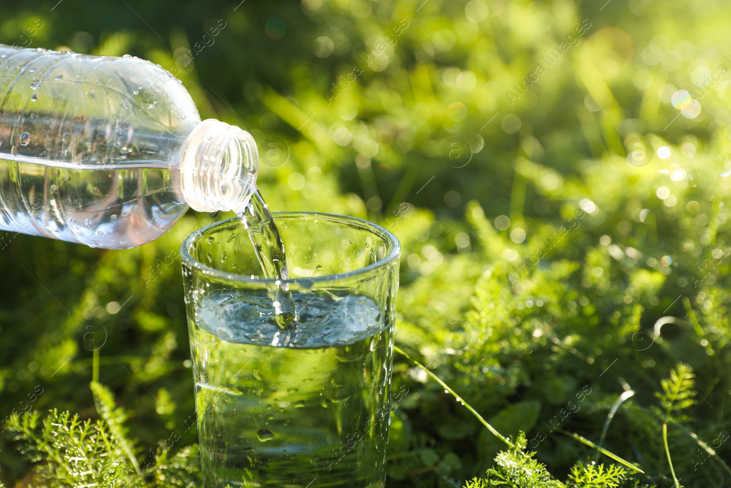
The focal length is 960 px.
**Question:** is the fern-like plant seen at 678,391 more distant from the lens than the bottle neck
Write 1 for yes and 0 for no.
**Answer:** 1

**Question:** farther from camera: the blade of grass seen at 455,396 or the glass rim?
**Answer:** The blade of grass.

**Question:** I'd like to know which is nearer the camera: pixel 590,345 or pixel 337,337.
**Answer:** Pixel 337,337.

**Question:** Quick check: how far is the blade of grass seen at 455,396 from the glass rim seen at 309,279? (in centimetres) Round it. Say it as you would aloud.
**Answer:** Nine centimetres.

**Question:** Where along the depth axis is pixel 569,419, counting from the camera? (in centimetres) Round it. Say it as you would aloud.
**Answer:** Thirty-nine centimetres.

